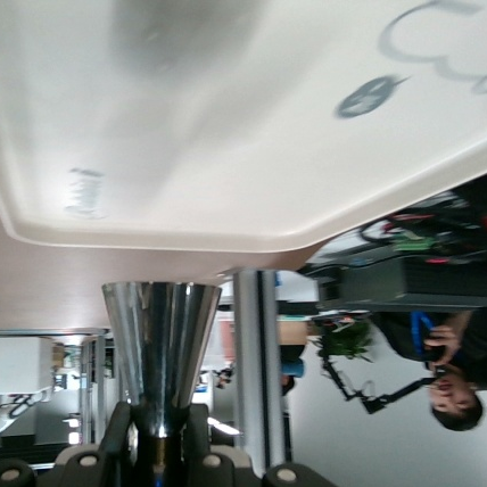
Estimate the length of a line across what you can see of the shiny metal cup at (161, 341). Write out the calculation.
Actual size ~ 4.7 cm
Edge pixels: (161, 282), (161, 437)
Size in the image = 437 - 282 = 155 px
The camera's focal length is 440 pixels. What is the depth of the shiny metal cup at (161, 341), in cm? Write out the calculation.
Depth = focal length * actual size / size in the image = 440 * 4.7 / 155 = 13.3 cm
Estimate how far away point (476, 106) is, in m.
0.171
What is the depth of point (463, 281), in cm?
44.1
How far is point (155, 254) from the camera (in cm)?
42.2
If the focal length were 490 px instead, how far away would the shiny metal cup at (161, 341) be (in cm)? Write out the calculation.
Depth = focal length * actual size / size in the image = 490 * 4.7 / 155 = 14.9 cm
